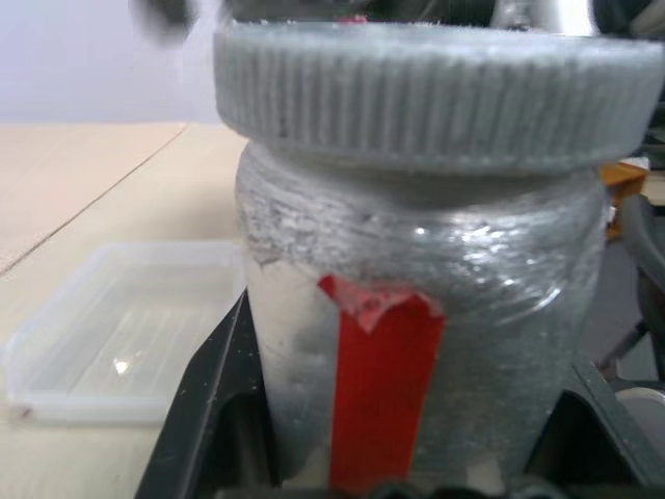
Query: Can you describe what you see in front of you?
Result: A silvery-grey container with a ridged lid and a strip on its front fills most of my view, with black gripper parts around its lower end. Behind it on the left, a shallow translucent tray sits on a pale tabletop. The background on the right is cluttered and blurry, with dark objects and something orange-brown.
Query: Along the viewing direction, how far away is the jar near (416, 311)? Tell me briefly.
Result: From the lens, the jar near (416, 311) is about 2.2in away.
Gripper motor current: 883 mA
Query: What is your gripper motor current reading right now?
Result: My gripper motor current reads 883 mA.
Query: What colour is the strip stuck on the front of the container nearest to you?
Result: The strip is red.
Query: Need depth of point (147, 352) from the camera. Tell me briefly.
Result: In this image, the depth of point (147, 352) is roughly 9.1in.
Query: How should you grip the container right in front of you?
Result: Firmly around its body, keeping it upright.
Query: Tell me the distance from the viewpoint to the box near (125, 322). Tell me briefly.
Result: The box near (125, 322) lies at roughly 10.0in from the camera.
